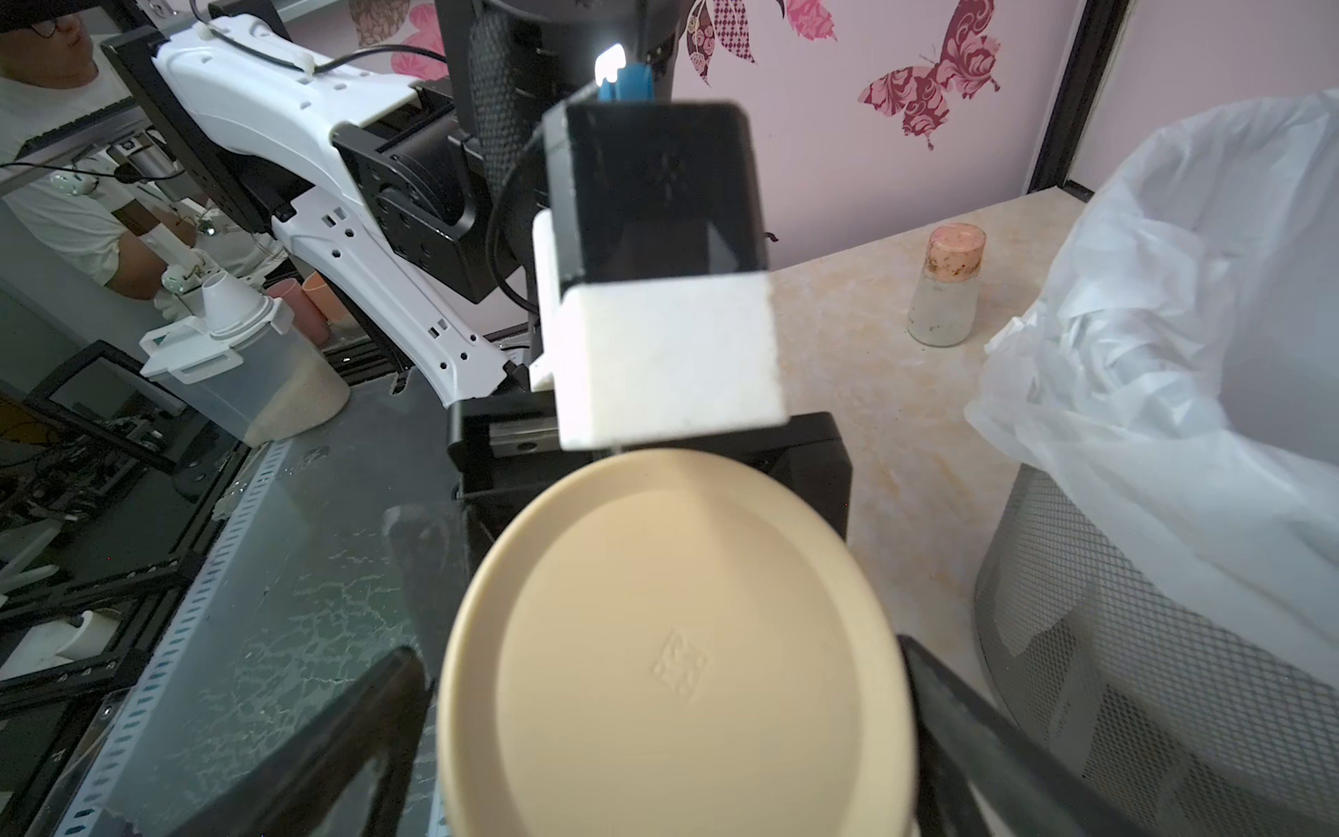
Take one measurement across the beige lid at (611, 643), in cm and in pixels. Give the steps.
Physical size ~ 7.4 cm
Edges: (449, 643), (895, 643)
Size in the image = 895 - 449 = 446 px
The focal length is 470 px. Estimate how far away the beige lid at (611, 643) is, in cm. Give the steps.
Depth = focal length * physical size / size in the image = 470 * 7.4 / 446 = 7.8 cm
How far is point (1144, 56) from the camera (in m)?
0.542
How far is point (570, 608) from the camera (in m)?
0.080
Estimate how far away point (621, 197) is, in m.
0.063
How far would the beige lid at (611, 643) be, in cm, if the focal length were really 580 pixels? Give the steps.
Depth = focal length * physical size / size in the image = 580 * 7.4 / 446 = 9.6 cm
